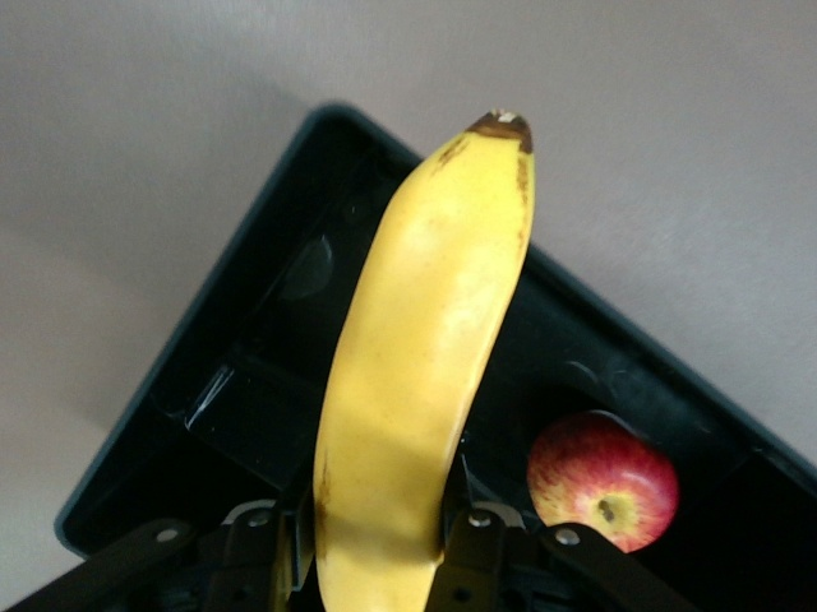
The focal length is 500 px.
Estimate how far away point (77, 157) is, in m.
0.28
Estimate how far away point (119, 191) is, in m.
0.28
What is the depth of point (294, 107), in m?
0.26
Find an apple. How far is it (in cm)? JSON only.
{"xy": [596, 477], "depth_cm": 24.6}
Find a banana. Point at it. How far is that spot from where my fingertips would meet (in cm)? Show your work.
Where the fingertips would meet: at (381, 498), depth ≈ 16.4 cm
Banana: at (438, 279), depth ≈ 11.2 cm
Forward = object depth - fingertip depth = 11.2 - 16.4 = -5.2 cm
Right of the fingertips ≈ 1.6 cm
Down from the fingertips ≈ -6.9 cm
Total distance = √(forward² + right² + down²) = √((-5.2)² + 1.6² + (-6.9)²) = 8.8 cm
